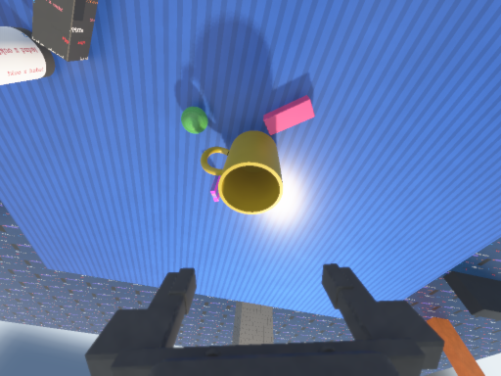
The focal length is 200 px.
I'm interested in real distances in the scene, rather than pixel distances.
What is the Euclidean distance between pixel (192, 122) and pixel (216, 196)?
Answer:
approximately 129 mm
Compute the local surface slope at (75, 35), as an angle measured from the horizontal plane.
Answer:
approximately 89°
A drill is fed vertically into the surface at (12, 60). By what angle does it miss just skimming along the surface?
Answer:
approximately 0°
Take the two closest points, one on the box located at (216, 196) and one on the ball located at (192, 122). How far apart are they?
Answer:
approximately 92 mm
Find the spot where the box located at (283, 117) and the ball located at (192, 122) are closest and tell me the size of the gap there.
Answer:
approximately 86 mm
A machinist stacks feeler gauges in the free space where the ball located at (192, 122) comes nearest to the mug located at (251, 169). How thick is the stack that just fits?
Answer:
approximately 27 mm
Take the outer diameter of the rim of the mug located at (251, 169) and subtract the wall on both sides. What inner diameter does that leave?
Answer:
approximately 79 mm
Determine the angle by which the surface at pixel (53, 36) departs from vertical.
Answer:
approximately 90°
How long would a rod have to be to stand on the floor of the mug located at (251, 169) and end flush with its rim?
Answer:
approximately 107 mm
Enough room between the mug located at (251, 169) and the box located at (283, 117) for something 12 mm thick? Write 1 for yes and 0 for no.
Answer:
0
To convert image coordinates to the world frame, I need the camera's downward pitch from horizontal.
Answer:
approximately 53°
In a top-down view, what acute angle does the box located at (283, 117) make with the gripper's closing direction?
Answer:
approximately 25°
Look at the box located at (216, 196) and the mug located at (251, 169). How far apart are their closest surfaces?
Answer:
approximately 37 mm
